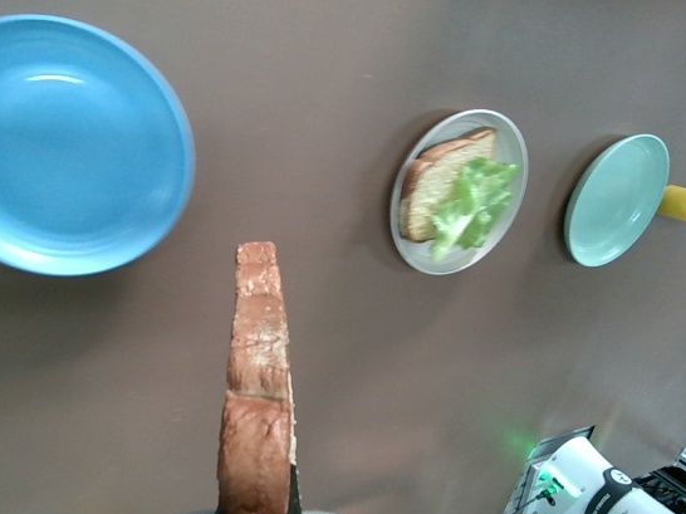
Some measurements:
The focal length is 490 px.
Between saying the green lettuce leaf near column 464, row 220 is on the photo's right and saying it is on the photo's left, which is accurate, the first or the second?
the first
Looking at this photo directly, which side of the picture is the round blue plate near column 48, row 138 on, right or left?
left
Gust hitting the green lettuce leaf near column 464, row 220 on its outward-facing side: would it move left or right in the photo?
left
